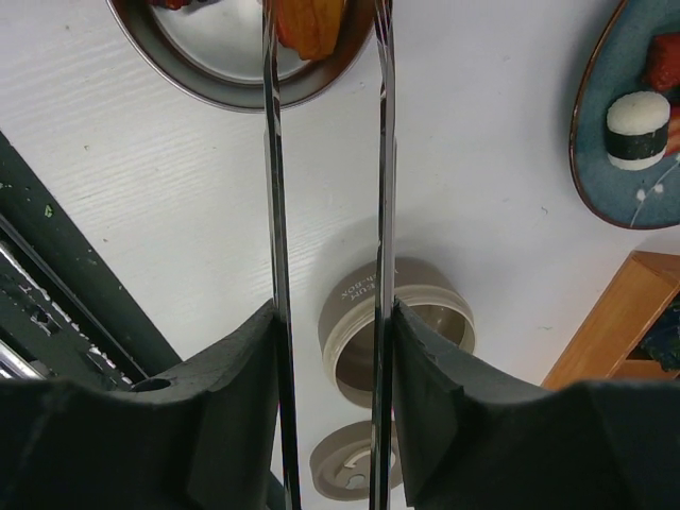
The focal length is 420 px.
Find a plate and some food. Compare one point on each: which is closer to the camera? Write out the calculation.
Plate: pixel (641, 201), depth ≈ 31.0 cm
Food: pixel (635, 135), depth ≈ 25.2 cm
Depths: 25.2 < 31.0
Closer to the camera: food
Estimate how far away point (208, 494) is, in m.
0.065
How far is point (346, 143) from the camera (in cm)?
25.8
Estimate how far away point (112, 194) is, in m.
0.245
